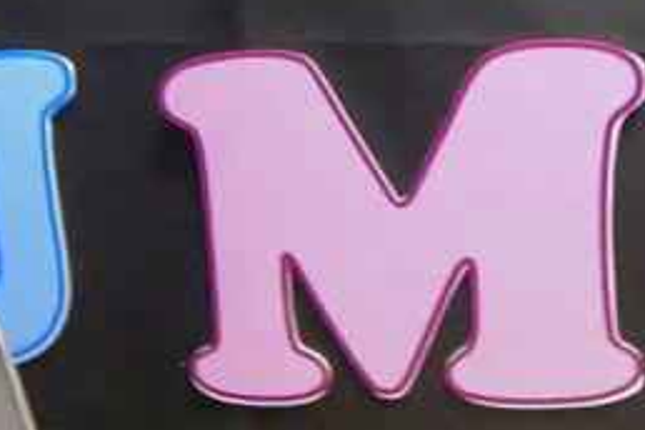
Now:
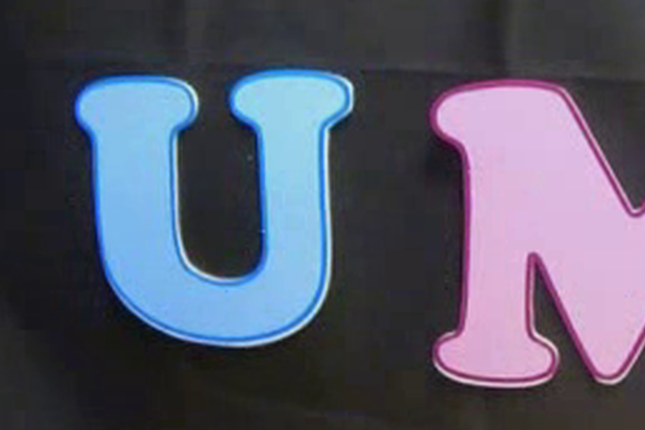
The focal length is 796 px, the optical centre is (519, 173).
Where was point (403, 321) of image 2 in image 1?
[153, 336]
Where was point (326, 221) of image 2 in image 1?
[58, 224]
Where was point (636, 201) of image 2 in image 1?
[400, 186]
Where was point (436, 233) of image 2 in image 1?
[175, 234]
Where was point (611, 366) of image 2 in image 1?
[390, 378]
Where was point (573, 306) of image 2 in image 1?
[339, 311]
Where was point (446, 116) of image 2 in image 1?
[175, 96]
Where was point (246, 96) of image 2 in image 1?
out of view
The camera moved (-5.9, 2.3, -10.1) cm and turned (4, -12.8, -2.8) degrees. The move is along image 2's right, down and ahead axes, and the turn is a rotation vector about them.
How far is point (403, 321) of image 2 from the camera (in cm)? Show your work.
In image 1: (153, 336)
Lens distortion: too large to triangulate
Depth: about 72.2 cm
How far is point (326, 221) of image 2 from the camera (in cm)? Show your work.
In image 1: (58, 224)
Lens distortion: too large to triangulate
Depth: about 72.6 cm
